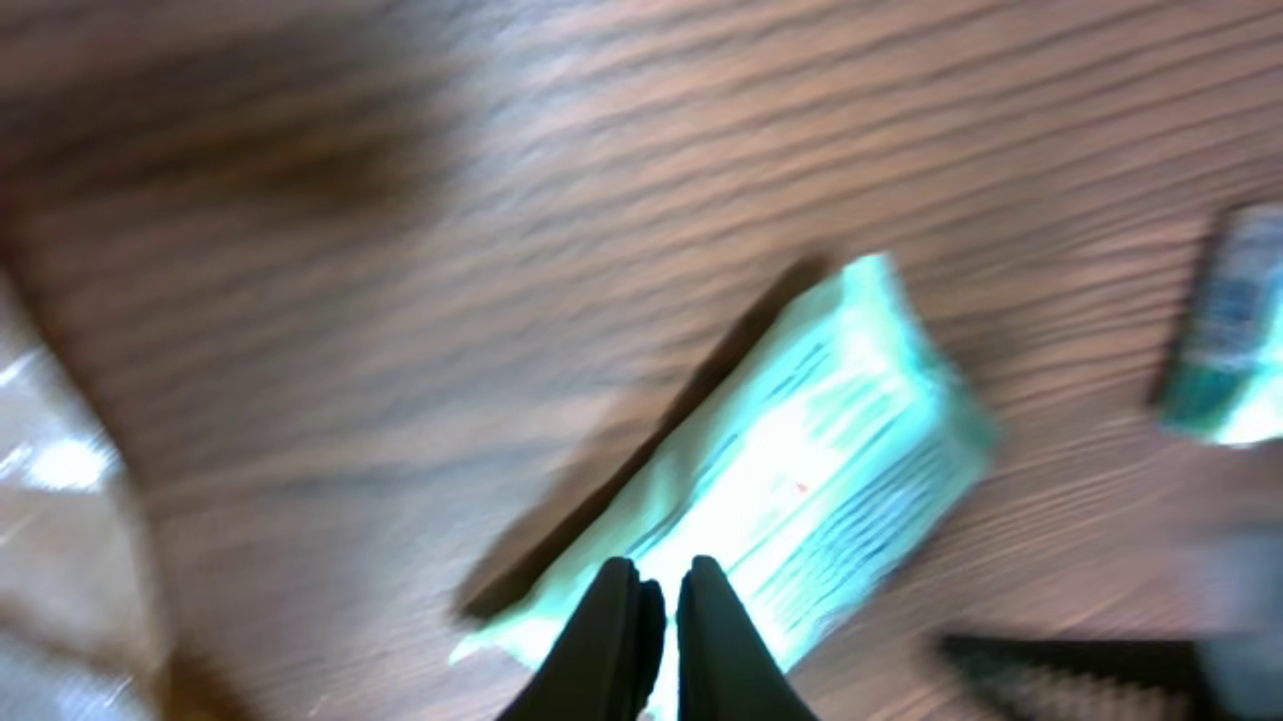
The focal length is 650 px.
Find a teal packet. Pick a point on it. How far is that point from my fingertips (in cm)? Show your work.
Where the fingertips would meet: pixel (638, 591), depth ~ 9.5 cm
Teal packet: pixel (1223, 393), depth ~ 21.3 cm
Ahead = object depth - fingertip depth = 21.3 - 9.5 = 11.8 cm
Right of the fingertips ~ 19.3 cm
Down from the fingertips ~ -2.3 cm
Distance = sqrt(ahead**2 + right**2 + down**2) = sqrt(11.8**2 + 19.3**2 + (-2.3)**2) = 22.7 cm
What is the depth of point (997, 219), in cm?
17.4
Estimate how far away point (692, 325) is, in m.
0.15
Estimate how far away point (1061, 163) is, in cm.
17.4
